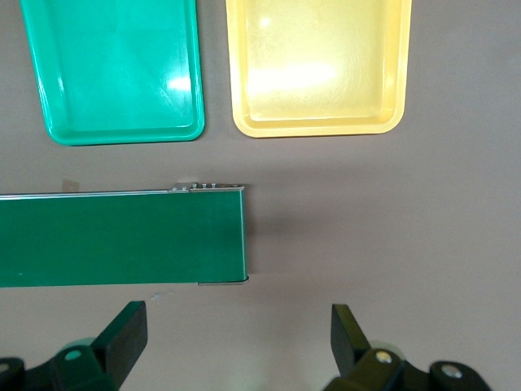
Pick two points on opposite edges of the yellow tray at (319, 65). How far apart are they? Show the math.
Physical size ≈ 26.5 cm
Edge pixels: (230, 68), (406, 68)
Size in the image = 406 - 230 = 176 px
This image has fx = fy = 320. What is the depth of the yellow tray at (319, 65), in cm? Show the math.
Distance from the camera = focal length × physical size / size in the image = 320 × 26.5 / 176 = 48.2 cm
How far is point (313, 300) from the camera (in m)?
0.60
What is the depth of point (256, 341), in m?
0.62
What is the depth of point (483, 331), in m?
0.61
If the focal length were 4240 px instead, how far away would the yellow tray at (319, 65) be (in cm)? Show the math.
Distance from the camera = focal length × physical size / size in the image = 4240 × 26.5 / 176 = 638.4 cm
